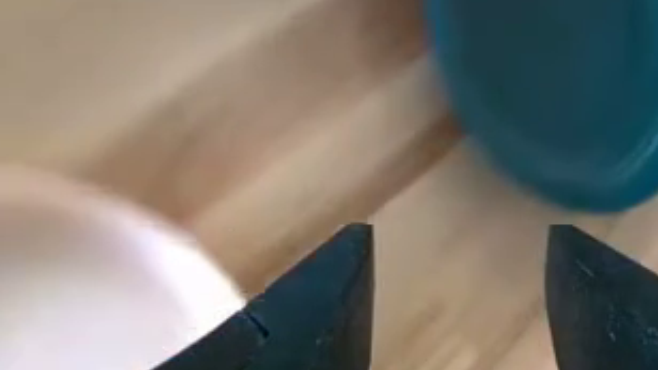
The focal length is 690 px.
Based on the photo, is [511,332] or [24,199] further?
[511,332]

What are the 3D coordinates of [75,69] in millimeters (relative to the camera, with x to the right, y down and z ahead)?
(-84, -39, 239)

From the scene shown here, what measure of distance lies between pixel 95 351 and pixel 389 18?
6.78 inches

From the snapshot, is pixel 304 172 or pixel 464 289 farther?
pixel 464 289

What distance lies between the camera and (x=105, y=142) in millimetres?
244

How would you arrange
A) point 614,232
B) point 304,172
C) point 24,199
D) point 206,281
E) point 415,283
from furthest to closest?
point 614,232
point 415,283
point 304,172
point 206,281
point 24,199

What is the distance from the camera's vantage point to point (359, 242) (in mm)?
98

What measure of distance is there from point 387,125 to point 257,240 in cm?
7.5

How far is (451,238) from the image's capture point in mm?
315

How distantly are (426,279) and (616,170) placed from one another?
11.9cm

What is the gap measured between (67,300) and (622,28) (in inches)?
11.66

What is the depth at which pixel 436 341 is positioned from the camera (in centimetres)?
31.2

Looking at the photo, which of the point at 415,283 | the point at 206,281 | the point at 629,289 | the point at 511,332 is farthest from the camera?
the point at 511,332

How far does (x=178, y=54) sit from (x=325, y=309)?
196 millimetres

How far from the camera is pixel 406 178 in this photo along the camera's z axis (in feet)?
0.992

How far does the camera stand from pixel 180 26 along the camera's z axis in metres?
0.254

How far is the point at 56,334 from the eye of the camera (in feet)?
0.787

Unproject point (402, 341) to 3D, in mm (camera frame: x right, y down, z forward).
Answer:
(33, 67, 303)

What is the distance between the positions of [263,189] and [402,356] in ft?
0.320

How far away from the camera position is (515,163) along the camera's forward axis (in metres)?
0.308

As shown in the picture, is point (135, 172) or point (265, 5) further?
point (265, 5)

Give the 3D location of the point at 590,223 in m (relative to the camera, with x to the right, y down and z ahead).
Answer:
(0.140, 0.021, 0.358)

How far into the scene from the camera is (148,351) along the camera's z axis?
0.253 m
